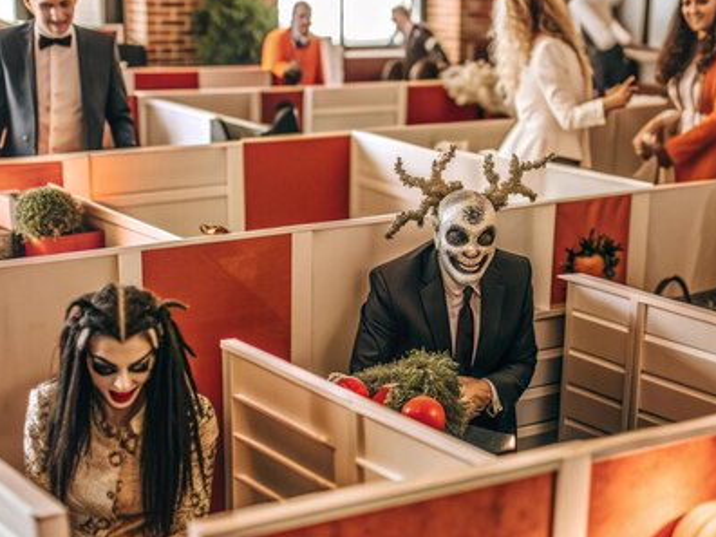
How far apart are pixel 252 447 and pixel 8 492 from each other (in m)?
0.91

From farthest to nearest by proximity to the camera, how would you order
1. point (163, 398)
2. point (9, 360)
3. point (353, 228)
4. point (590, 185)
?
point (590, 185)
point (353, 228)
point (9, 360)
point (163, 398)

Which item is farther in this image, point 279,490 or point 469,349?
point 469,349

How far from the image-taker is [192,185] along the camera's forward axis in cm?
543

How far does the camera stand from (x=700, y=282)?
4971mm

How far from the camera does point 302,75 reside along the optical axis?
30.3ft

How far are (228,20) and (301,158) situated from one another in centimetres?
534

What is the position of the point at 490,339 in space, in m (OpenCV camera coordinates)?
(0.37, 0.20, 3.58)

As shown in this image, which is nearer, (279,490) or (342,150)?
(279,490)

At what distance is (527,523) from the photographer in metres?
2.22

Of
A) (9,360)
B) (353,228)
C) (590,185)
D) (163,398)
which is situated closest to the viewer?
(163,398)

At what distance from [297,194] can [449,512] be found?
150 inches

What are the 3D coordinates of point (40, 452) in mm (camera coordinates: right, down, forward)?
(-684, 398, 2798)

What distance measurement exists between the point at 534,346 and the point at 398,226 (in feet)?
1.80

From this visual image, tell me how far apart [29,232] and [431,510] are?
8.42 ft

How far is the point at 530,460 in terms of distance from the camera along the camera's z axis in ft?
7.17

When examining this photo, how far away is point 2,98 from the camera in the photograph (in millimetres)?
5144

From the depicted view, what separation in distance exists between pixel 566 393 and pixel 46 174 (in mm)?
2183

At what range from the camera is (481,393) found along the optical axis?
3443 mm

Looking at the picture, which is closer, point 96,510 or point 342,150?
point 96,510

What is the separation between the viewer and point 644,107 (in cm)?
784

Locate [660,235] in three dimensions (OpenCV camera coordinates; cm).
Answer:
(114, -12, 474)

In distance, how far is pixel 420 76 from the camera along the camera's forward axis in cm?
911
